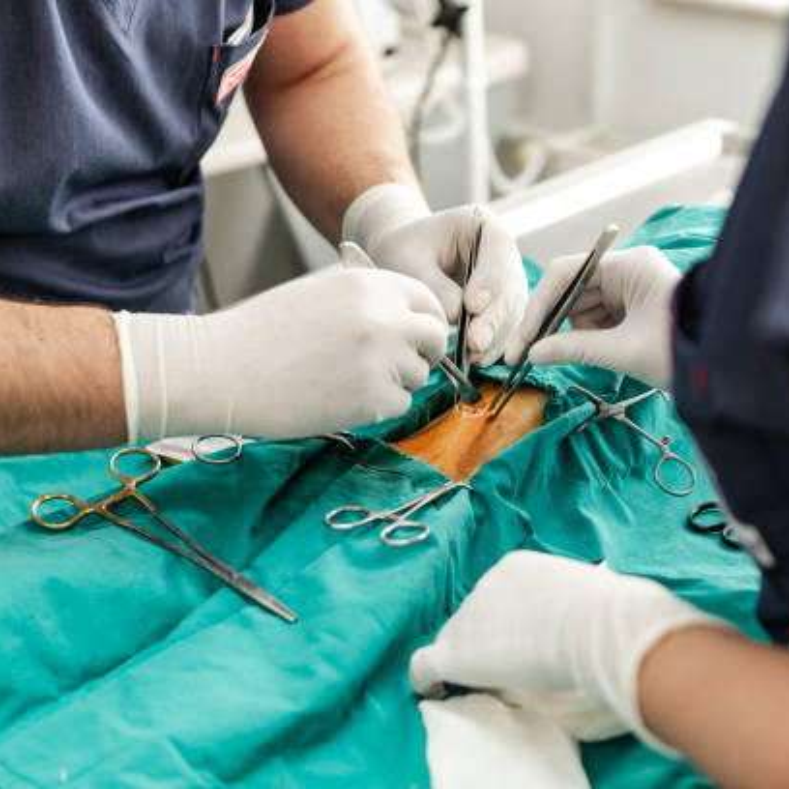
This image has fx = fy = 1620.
Operator: Say the depth of the metal tweezers at (555, 318). In centimeters, please.
Robot: 93.8 cm
Operator: Estimate the distance from the camera to the surgical instrument at (155, 538). In centimeters, please.
Robot: 84.6 cm
Operator: Depth reading at the white latex surgical glove at (285, 360), in centimeters?
Robot: 89.9 cm
